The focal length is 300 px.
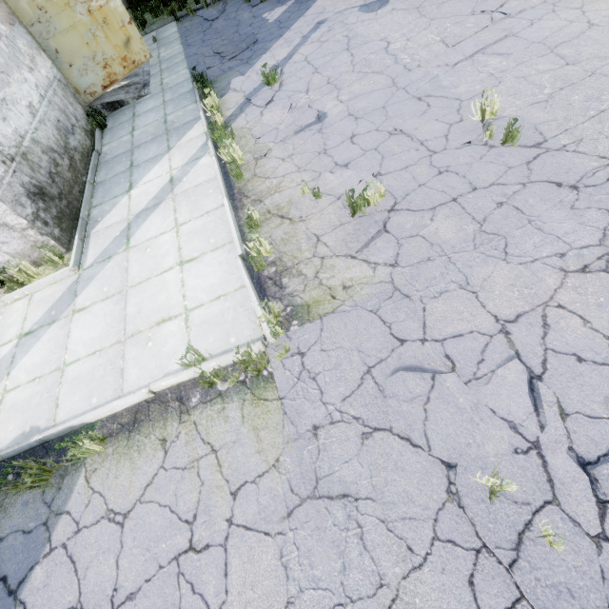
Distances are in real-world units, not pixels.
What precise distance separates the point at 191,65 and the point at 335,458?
1253cm

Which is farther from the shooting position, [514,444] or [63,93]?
[63,93]

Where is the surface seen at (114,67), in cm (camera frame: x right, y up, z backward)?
(-599, 749, -961)

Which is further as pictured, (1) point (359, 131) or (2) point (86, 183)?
(2) point (86, 183)

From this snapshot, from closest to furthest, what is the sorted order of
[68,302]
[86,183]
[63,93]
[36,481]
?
[36,481]
[68,302]
[86,183]
[63,93]

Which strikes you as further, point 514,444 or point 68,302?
point 68,302

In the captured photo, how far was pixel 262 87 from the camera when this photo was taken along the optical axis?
7691 millimetres

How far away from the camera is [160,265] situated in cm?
508

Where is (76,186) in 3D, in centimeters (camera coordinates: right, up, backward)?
(-536, 276, -716)

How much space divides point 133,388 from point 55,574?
1.84m

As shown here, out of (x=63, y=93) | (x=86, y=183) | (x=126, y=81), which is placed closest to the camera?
(x=86, y=183)

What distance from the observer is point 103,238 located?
5996 mm

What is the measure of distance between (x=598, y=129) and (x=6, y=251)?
970 cm

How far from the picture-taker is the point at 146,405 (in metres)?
3.74

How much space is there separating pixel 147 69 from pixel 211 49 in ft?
8.61

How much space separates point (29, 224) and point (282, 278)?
483 centimetres

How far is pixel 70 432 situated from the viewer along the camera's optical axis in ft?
12.6

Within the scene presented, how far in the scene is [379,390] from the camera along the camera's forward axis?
10.2 feet

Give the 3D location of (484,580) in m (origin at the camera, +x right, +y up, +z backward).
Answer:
(1.31, -2.01, -2.21)

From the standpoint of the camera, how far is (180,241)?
5.29m

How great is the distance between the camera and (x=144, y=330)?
441 cm

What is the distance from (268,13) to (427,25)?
22.2 feet

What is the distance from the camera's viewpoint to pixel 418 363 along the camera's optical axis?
3141mm
